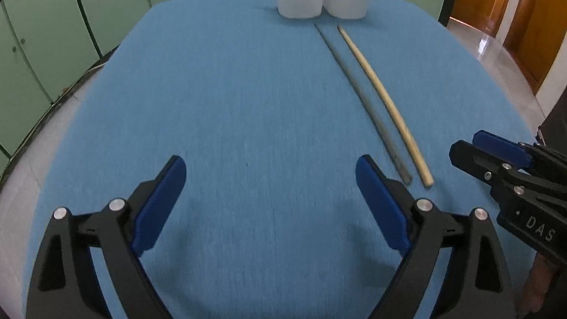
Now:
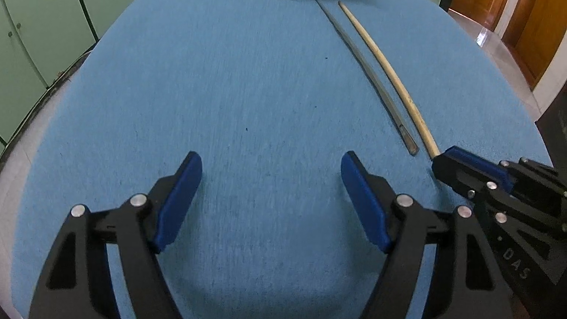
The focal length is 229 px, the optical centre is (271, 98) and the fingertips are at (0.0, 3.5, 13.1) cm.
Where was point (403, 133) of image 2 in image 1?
[398, 164]
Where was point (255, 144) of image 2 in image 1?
[255, 177]
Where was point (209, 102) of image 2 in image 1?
[211, 133]
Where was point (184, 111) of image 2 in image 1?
[187, 141]
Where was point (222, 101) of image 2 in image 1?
[223, 132]
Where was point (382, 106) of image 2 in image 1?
[378, 137]
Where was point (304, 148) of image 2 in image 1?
[302, 181]
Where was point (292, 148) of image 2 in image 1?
[291, 180]
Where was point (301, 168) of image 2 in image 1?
[299, 200]
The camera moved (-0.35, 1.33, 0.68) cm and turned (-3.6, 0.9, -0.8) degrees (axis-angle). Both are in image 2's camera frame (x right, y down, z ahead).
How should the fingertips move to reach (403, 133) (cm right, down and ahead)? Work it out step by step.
In image 1: (398, 164)
Lens distortion: too large to triangulate
Depth ≈ 14.3 cm
Right of the camera ≈ 9.5 cm
Down from the camera ≈ 2.5 cm
Offset = (right, down, depth) − fingertips = (9.5, 2.5, 14.3) − (0.0, 3.5, 13.1) = (9.5, -1.0, 1.2) cm
If I closed now, would that point be between the fingertips? no
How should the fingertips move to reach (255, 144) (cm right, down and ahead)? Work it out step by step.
In image 1: (255, 177)
Lens distortion: too large to triangulate
Depth ≈ 14.2 cm
Right of the camera = (x − centre x) × depth ÷ focal length = (255 − 271) × 14.2 ÷ 229 = -1.0 cm
Down from the camera = (y − centre y) × depth ÷ focal length = (144 − 98) × 14.2 ÷ 229 = 2.9 cm
Offset = (right, down, depth) − fingertips = (-1.0, 2.9, 14.2) − (0.0, 3.5, 13.1) = (-1.0, -0.6, 1.1) cm
If I closed now, would that point be between the fingertips? maybe
